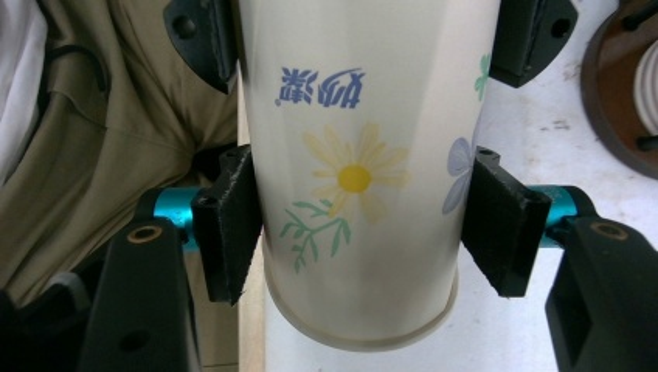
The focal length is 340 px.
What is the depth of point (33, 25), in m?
0.21
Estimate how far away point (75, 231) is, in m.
0.26
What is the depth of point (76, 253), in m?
0.27
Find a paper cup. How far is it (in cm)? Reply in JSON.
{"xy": [367, 73], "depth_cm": 5.2}
